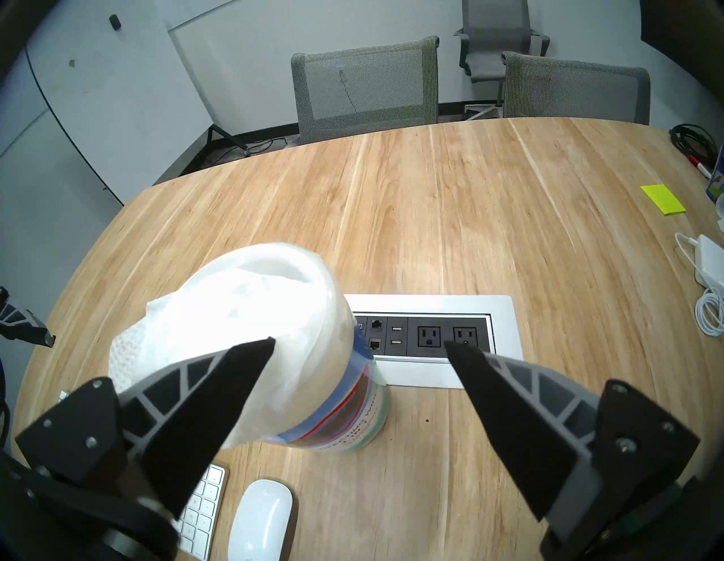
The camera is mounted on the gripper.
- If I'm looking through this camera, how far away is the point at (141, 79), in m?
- Estimated at 1.568 meters.
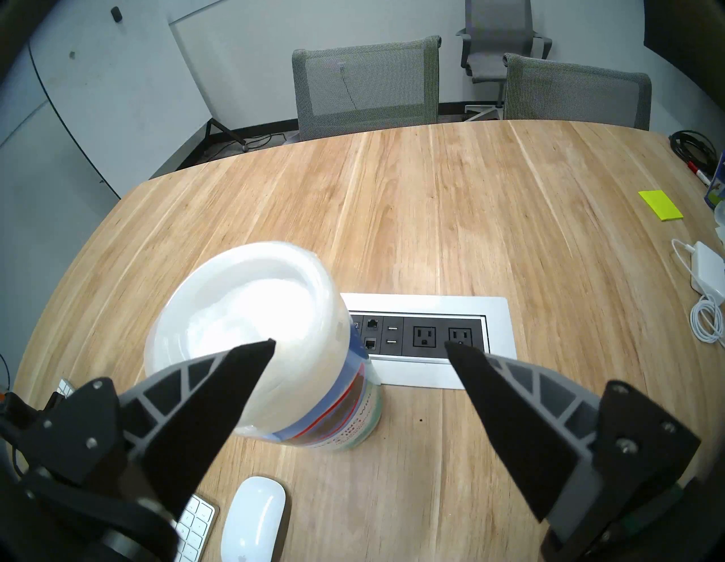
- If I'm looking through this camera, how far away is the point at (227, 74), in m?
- Estimated at 2.049 meters.
